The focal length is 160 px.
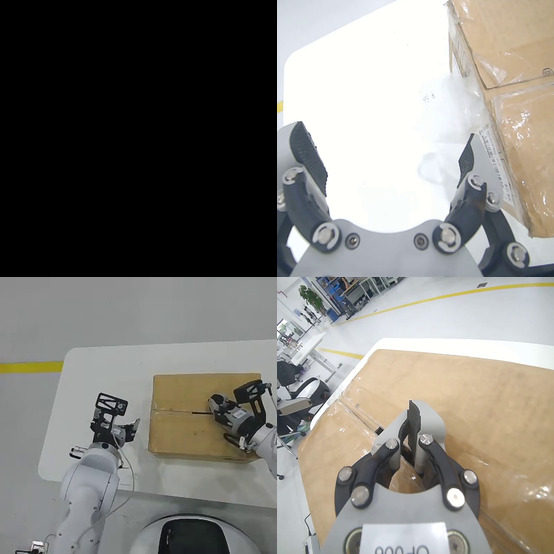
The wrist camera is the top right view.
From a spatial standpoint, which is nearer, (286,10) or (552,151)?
(552,151)

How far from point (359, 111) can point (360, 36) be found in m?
0.203

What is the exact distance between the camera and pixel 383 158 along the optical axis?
33.6 centimetres

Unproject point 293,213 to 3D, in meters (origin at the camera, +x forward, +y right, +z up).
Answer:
(0.060, -0.051, -0.032)

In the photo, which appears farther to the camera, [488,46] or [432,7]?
[432,7]

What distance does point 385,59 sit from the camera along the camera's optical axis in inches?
14.13

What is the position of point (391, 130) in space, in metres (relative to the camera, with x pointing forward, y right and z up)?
(0.339, -0.051, 0.018)

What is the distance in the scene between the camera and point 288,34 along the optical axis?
1.276 metres

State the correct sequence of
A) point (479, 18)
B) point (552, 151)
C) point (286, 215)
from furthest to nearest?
1. point (479, 18)
2. point (552, 151)
3. point (286, 215)

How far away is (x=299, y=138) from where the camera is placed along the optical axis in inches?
3.37

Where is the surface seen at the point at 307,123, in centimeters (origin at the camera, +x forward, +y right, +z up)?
(38.2, -28.3, 3.8)

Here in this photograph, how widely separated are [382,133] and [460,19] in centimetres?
24.1

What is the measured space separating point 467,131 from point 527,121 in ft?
0.526

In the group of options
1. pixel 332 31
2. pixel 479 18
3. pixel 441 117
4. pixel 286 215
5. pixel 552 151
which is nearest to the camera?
pixel 286 215

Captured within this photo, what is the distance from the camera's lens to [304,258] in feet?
0.170

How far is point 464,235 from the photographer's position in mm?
69

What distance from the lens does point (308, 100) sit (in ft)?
1.280

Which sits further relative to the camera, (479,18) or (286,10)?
(286,10)

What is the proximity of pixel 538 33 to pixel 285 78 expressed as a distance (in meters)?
0.584

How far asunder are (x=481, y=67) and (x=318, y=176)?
16.6 centimetres

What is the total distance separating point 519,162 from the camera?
0.479ft

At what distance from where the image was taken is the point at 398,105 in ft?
1.122
